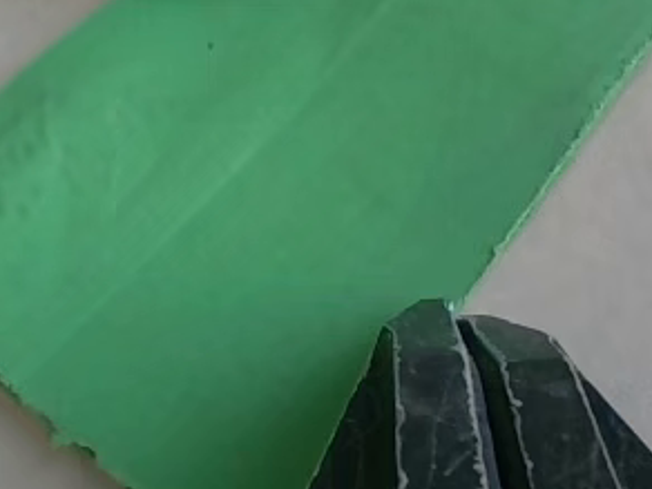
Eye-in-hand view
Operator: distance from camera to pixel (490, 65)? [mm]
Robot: Estimated at 122 mm.
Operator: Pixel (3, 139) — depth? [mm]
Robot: It's 144 mm away.
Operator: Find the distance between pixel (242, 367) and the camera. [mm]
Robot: 106 mm or so.
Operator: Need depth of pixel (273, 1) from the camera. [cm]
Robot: Somewhere near 14.3 cm.
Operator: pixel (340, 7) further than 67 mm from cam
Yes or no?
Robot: Yes
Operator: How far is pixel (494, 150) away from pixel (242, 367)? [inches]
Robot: It's about 1.7 in.
